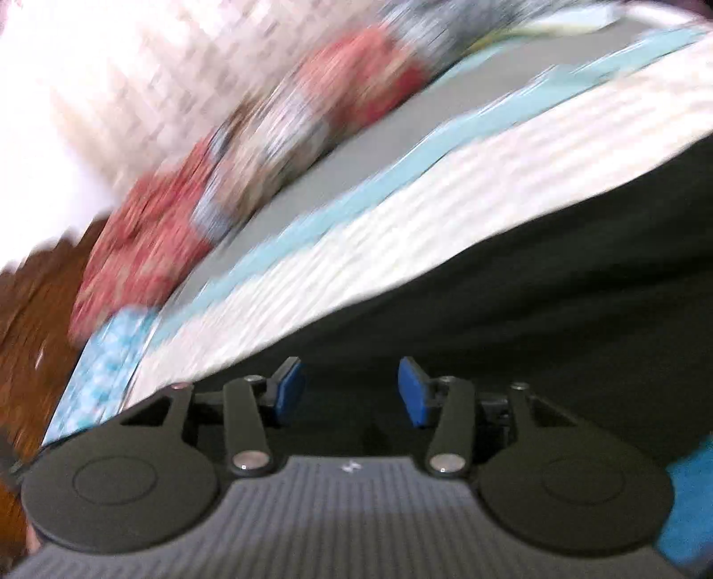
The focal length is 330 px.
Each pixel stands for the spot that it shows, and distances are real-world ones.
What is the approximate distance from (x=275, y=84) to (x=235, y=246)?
0.59 meters

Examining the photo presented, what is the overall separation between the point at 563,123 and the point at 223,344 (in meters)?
0.51

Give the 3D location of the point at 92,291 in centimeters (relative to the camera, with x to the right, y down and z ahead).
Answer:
(-89.3, 2.9, 89.3)

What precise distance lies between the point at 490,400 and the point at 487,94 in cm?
48.3

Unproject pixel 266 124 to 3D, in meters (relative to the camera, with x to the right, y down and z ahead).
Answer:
(-0.200, -0.388, 0.719)

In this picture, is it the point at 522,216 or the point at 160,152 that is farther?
the point at 160,152

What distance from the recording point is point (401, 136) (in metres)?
0.50

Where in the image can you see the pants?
(557,285)

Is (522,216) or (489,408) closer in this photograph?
(489,408)

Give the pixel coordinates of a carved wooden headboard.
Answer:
(26, 321)

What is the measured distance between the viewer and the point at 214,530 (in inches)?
1.42

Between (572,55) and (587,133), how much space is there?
0.24m

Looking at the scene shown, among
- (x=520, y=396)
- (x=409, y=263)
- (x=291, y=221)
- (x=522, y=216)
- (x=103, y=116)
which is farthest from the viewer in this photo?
(x=103, y=116)

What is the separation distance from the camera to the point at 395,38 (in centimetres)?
54.5

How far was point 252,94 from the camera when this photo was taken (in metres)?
0.89

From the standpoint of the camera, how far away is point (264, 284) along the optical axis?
48.6 cm

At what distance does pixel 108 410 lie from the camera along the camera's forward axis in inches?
23.31

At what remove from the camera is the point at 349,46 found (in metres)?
0.59

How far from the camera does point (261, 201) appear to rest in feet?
2.36
